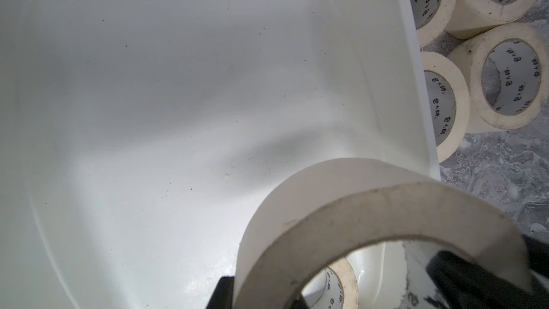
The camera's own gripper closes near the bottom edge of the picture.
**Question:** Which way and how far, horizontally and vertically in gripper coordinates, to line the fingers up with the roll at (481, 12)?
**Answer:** Right by 0.243 m, up by 0.129 m

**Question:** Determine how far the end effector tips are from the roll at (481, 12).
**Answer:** Approx. 0.346 m

